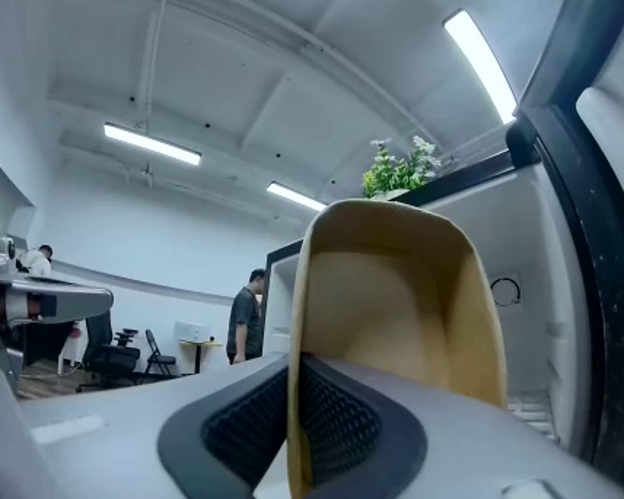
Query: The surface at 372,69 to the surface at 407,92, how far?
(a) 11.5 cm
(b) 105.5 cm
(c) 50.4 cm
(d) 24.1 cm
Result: c
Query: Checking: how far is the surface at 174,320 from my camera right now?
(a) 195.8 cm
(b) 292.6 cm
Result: b
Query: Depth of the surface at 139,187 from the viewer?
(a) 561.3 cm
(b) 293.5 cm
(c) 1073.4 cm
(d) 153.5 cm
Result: b
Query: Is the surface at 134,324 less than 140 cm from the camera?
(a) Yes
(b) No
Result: b
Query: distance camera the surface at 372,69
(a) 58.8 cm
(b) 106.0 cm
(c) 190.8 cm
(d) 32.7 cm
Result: c
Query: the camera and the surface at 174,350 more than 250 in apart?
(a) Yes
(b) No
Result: b
